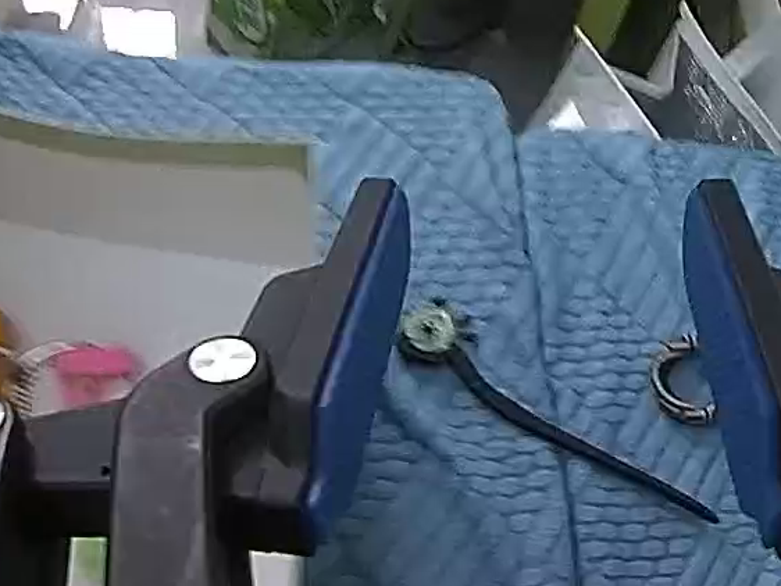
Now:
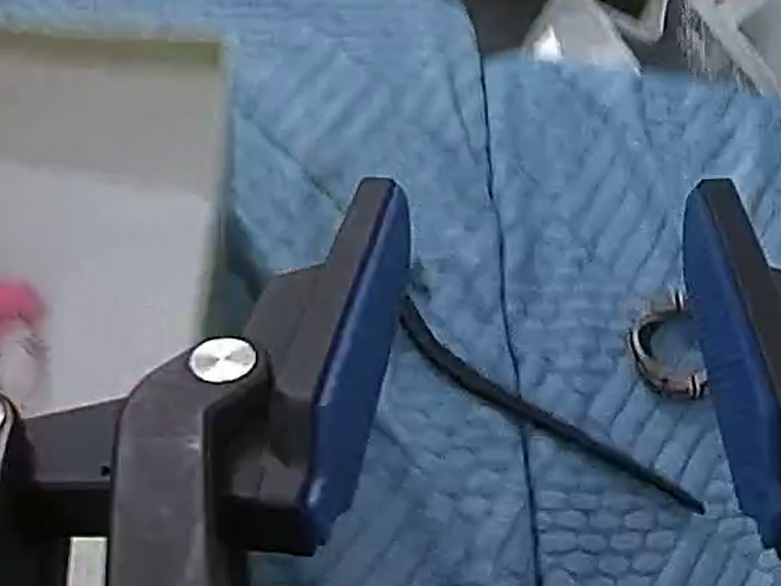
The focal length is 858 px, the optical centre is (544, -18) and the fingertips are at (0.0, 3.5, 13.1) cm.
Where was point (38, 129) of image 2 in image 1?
[123, 215]
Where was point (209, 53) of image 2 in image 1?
[287, 153]
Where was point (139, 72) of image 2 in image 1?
[217, 167]
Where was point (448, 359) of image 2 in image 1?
[495, 397]
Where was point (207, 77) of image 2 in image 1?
[282, 171]
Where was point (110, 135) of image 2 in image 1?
[198, 220]
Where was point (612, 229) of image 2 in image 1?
[633, 282]
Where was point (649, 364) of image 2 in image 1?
[667, 396]
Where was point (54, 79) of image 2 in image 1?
[139, 173]
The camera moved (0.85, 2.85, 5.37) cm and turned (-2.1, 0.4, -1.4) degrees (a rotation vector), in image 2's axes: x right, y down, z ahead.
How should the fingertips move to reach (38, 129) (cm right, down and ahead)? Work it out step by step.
Same point in image 1: (123, 215)
Lens distortion: too large to triangulate
Depth ≈ 27.6 cm
Right of the camera ≈ -18.9 cm
Down from the camera ≈ 5.5 cm
From the fingertips = (right, down, depth) − fingertips = (-18.9, 5.5, 27.6) − (0.0, 3.5, 13.1) = (-18.9, 2.0, 14.5) cm
Between the fingers? no
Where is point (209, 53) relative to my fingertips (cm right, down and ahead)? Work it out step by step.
Same point in image 1: (287, 153)
Lens distortion: too large to triangulate
Depth ≈ 25.1 cm
Right of the camera ≈ -10.4 cm
Down from the camera ≈ 2.2 cm
From the fingertips = (right, down, depth) − fingertips = (-10.4, 2.2, 25.1) − (0.0, 3.5, 13.1) = (-10.4, -1.3, 12.0) cm
Between the fingers? no
